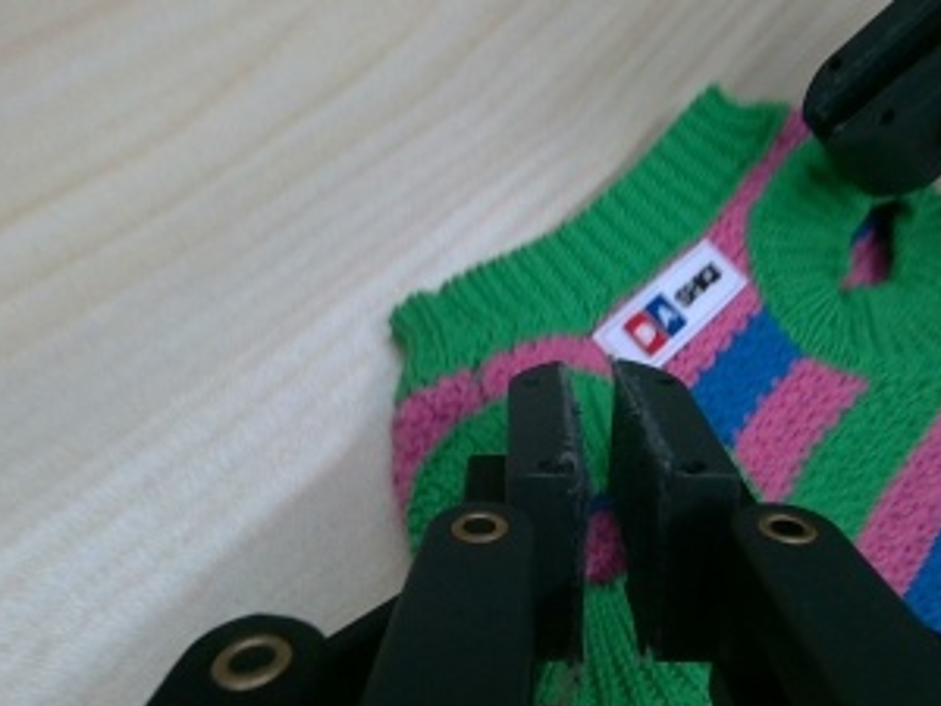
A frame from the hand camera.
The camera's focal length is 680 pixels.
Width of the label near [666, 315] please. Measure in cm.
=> Something like 1.4cm.
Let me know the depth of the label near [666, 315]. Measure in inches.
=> The label near [666, 315] sits about 5.6in away.
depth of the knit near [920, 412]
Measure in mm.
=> That's 151mm.
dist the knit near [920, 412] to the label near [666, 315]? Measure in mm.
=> It's about 63mm.
